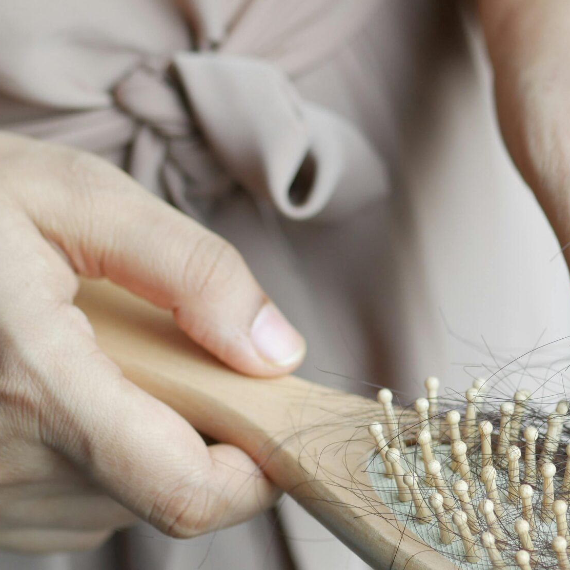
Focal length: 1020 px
Measure the width of the tied fabric knot @ column 242, row 137 from the image. Measure in centimeters. Return JSON.
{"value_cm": 4.3}
Longest visible extent of the tied fabric knot @ column 242, row 137 (centimeters)? Return JSON.
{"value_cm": 7.5}
Depth of the wooden hairbrush @ column 507, row 523 from the viewer (centimeters)? Return JSON.
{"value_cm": 22.0}
